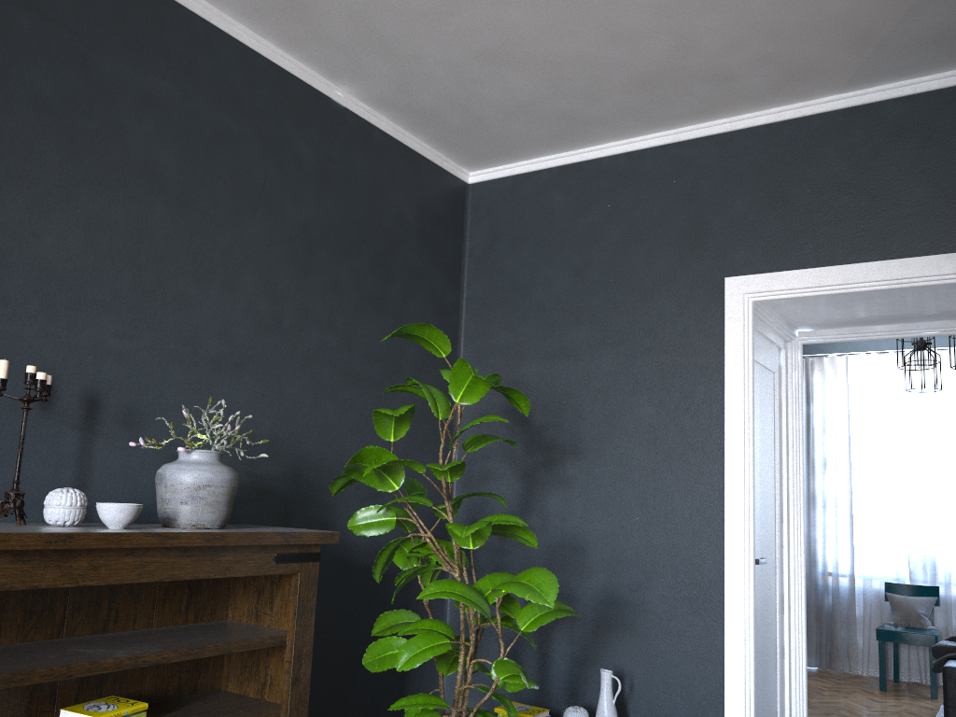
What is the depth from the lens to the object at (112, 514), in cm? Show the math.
Opposite edges: (44, 506), (140, 511)
Physical size across the line of sight ≈ 26.1 cm
Size in the image = √((140 − 44)² + (511 − 506)²) = 96 px
Focal length ≈ 830 px
Distance from the camera = focal length × physical size ÷ size in the image = 830 × 26.1 ÷ 96 = 225.7 cm
